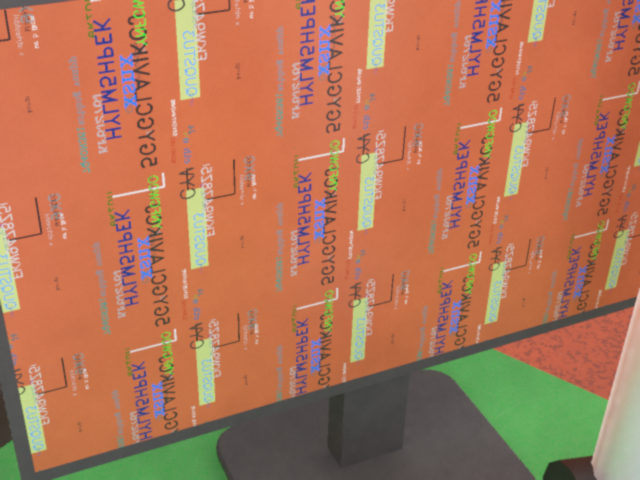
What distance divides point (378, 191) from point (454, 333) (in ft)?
0.51

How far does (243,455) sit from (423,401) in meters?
0.16

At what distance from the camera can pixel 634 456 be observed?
50.4cm

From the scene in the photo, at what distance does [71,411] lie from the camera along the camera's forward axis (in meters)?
0.60

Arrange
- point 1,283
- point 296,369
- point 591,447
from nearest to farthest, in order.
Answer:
point 1,283 → point 296,369 → point 591,447

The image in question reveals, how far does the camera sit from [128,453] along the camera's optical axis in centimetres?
63.7

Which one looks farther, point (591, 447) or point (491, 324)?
point (591, 447)

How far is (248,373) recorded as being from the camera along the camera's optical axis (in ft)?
2.11

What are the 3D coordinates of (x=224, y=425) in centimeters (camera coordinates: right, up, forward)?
(-6.6, -12.7, 66.1)

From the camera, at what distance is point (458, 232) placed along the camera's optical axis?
65.7 cm

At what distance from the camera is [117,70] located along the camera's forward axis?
1.615 ft

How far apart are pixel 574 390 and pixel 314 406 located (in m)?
0.23

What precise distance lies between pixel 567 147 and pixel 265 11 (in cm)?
25.4

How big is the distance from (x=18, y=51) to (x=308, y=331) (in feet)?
0.90

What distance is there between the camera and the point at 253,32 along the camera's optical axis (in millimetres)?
513

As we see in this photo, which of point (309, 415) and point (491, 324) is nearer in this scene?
point (491, 324)

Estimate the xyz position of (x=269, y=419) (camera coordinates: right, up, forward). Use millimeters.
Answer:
(-42, -149, 797)

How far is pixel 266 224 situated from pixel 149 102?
114mm

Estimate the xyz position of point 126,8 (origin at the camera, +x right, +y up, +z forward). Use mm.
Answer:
(-96, 115, 477)

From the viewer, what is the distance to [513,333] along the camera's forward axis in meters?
0.74

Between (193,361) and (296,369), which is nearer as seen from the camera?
(193,361)

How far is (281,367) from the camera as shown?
0.65 m

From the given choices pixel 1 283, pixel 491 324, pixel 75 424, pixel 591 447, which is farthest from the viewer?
pixel 591 447
